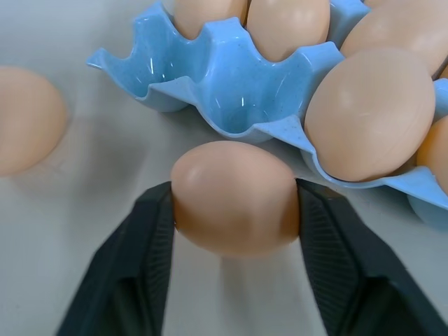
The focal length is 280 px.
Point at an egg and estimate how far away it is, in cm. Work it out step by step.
Location: (369, 117)
Edge pixels: (312, 143), (432, 83)
Size in pixels = √((432 - 312)² + (143 - 83)²) = 134 px
Real size ≈ 4.5 cm
Distance = focal length · real size / size in pixels = 280 · 4.5 / 134 = 9.4 cm
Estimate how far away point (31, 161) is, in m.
0.116
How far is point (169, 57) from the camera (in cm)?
14.9
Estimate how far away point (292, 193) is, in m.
0.094
